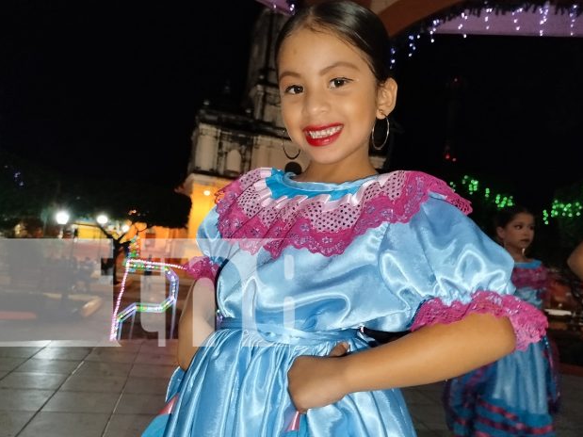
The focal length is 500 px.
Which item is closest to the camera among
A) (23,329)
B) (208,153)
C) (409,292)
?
(409,292)

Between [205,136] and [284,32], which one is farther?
[205,136]

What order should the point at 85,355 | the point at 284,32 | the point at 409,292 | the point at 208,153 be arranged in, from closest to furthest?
the point at 409,292 < the point at 284,32 < the point at 85,355 < the point at 208,153

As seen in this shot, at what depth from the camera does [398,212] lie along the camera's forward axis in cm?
111

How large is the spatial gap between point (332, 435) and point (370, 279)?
34 cm

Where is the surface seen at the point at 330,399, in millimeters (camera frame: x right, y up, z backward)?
(76, -355, -973)

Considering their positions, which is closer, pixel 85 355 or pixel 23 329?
pixel 85 355

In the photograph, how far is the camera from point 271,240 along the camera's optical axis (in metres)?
1.25

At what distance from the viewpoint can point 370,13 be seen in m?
1.29

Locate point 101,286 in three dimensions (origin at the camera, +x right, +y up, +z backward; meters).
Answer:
(-6.62, -2.38, -17.37)

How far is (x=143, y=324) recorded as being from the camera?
31.8 ft

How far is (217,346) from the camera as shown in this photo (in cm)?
120

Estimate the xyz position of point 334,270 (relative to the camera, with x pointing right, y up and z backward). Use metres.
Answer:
(0.10, -0.12, -1.09)

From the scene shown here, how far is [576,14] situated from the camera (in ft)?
9.79

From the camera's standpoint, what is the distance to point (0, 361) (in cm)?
538

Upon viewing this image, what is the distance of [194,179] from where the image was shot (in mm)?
35686

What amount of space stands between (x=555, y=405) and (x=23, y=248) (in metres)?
20.2

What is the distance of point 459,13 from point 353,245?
2698mm

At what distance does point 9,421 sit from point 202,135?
33.6 metres

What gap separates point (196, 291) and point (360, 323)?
60cm

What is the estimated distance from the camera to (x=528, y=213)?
451 centimetres

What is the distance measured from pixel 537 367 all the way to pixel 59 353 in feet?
17.0

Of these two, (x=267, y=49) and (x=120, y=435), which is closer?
(x=120, y=435)
